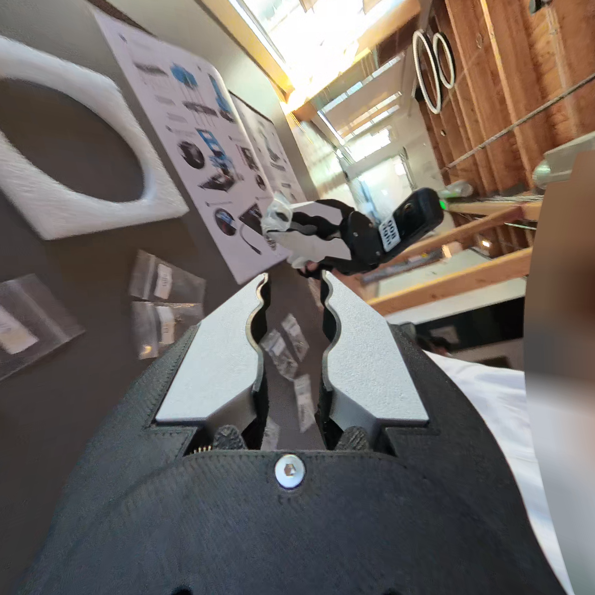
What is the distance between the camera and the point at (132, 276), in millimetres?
183 mm
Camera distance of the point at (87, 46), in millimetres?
215 mm
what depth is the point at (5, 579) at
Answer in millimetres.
100 mm
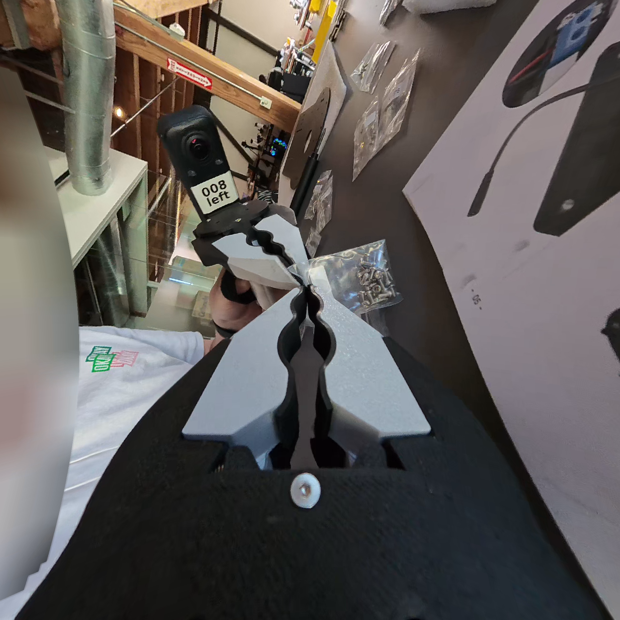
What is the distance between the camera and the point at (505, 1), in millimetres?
126 mm
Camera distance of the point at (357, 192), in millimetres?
230 mm
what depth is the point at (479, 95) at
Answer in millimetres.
127 mm
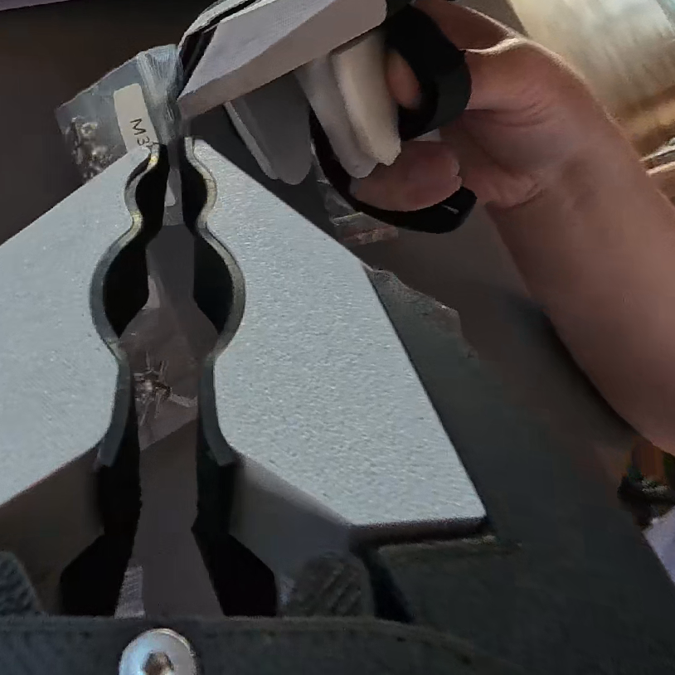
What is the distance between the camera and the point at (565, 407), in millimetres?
380 mm
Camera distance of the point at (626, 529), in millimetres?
76 mm
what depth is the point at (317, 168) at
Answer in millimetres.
270 mm
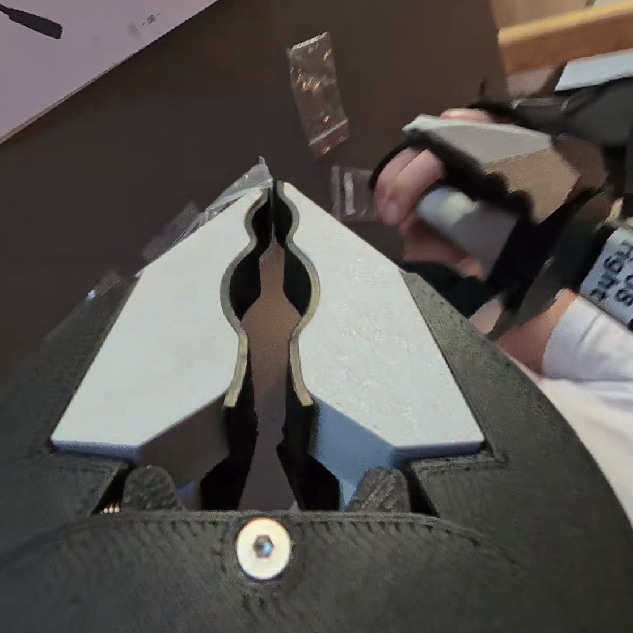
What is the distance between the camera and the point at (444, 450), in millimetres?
71 mm
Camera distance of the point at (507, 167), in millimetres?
155 mm
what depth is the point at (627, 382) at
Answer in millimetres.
379 mm
